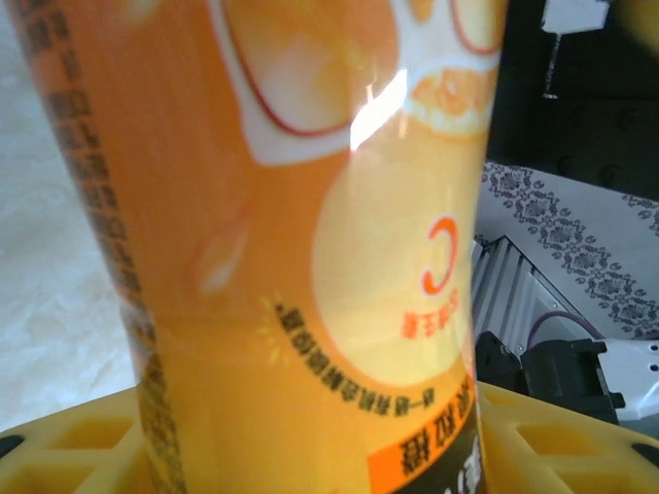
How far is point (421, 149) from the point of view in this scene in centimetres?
5.0

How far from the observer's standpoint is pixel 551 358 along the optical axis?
0.384 metres

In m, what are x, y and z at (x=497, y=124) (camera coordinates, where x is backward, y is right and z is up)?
(-0.135, 0.059, 0.042)

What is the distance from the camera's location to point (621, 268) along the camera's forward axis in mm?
617

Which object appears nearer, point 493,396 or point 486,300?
point 493,396

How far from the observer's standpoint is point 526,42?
126mm

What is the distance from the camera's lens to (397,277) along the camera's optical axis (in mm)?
52

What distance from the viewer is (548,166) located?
0.437ft

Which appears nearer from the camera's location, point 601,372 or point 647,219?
point 601,372

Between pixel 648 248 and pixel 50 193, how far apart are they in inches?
29.26

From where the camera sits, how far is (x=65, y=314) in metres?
0.297

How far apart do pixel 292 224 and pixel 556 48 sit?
0.128 m

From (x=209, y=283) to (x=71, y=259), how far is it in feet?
1.067

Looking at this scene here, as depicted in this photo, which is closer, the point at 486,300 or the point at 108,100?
the point at 108,100

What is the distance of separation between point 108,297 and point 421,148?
1.074 ft

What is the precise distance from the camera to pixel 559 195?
0.602 meters

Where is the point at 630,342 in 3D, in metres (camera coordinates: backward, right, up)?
(-0.357, 0.275, -0.082)
